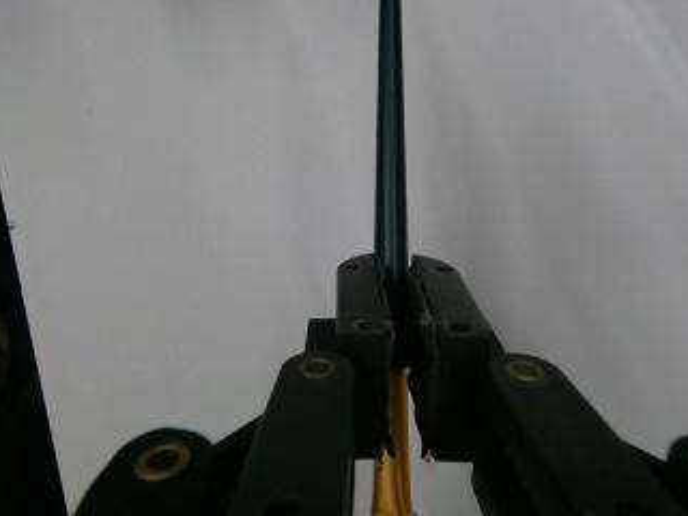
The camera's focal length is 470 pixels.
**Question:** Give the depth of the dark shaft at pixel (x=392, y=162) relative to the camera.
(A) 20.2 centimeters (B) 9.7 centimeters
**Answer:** B

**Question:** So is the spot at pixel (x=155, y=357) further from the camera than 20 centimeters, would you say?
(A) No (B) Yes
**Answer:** A

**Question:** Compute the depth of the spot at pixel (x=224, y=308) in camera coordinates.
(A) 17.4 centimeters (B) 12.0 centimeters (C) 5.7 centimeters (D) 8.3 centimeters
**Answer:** A

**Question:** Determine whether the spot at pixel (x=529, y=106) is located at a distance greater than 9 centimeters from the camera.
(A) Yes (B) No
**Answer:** A

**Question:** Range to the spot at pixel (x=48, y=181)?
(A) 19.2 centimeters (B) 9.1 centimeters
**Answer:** A

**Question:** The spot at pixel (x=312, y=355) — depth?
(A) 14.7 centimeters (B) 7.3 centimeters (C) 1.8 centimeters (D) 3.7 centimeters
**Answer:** B

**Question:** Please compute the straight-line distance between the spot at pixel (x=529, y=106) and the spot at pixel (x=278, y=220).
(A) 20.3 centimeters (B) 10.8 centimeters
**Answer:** B

